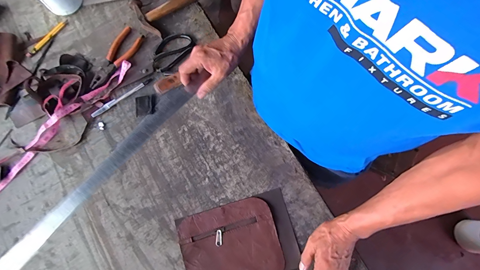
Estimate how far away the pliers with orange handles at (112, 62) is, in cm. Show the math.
Opposite edges: (139, 36), (95, 88)
True size parallel to the image plane ≈ 15.9 cm
Apparent size = sqrt((139 - 95)^2 + (88 - 36)^2) = 68 px
Focal length ≈ 250 px
Depth = focal length * true size / apparent size = 250 * 15.9 / 68 = 58.5 cm
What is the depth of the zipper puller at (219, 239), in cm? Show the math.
Opposite edges: (218, 229), (218, 246)
True size parallel to the image plane ≈ 3.4 cm
Apparent size = 246 - 229 = 17 px
Depth = focal length * true size / apparent size = 250 * 3.4 / 17 = 50.0 cm
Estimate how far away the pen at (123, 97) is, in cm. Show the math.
Opposite edges: (91, 116), (151, 78)
True size parallel to the image plane ≈ 16.1 cm
Apparent size = sqrt((151 - 91)^2 + (116 - 78)^2) = 71 px
Depth = focal length * true size / apparent size = 250 * 16.1 / 71 = 56.7 cm
